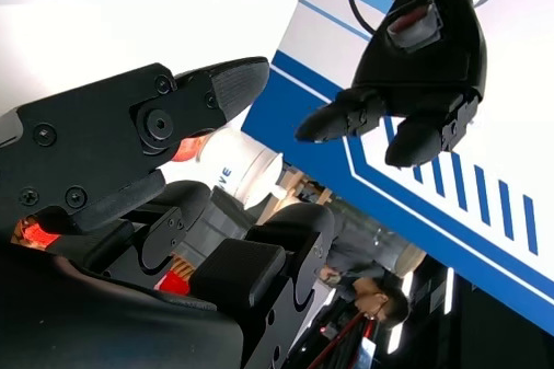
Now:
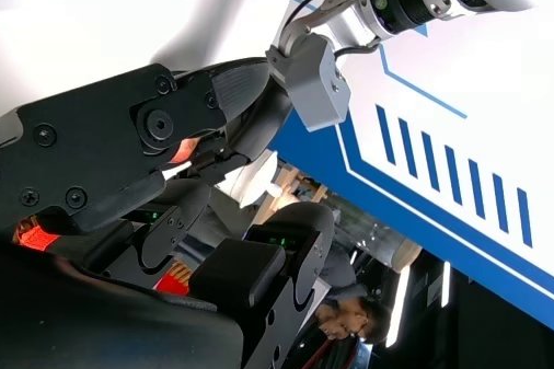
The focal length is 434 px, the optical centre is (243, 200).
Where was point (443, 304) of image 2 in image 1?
[446, 311]
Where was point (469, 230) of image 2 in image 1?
[473, 236]
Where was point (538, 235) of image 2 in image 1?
[544, 244]
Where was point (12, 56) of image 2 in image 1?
[19, 52]
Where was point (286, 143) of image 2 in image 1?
[289, 145]
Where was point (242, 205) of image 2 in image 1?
[246, 206]
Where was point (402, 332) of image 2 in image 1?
[404, 338]
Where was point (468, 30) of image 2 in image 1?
hidden
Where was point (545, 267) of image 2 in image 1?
[551, 275]
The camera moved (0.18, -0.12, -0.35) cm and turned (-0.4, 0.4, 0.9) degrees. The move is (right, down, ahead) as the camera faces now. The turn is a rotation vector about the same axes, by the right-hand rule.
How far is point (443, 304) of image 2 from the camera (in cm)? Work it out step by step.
In image 1: (446, 311)
Lens distortion: small
With the camera's turn undone = (446, 311) rotated by (0.4, -0.4, -0.9) degrees = (444, 304)
Disparity in x = 444 − 443 = 1 px, too small to triangulate
Depth ≈ 408.9 cm
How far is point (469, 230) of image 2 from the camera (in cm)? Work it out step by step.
In image 1: (473, 236)
Lens distortion: small
With the camera's turn undone = (473, 236) rotated by (0.4, -0.4, -0.9) degrees = (470, 229)
Disparity in x = 470 − 469 = 1 px, too small to triangulate
Depth ≈ 110.0 cm
